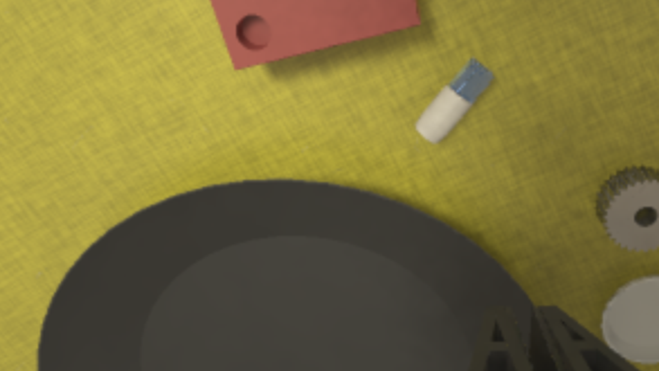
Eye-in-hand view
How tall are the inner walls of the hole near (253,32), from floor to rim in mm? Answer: 9mm
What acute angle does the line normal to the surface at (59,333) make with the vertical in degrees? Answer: 32 deg
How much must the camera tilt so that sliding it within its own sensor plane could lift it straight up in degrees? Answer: 63 deg
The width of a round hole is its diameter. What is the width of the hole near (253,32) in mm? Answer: 14mm
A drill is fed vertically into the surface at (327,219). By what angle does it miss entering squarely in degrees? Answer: 29 deg
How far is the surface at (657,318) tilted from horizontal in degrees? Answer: 0 deg
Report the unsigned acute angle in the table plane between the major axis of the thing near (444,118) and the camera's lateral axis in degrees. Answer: 55 deg
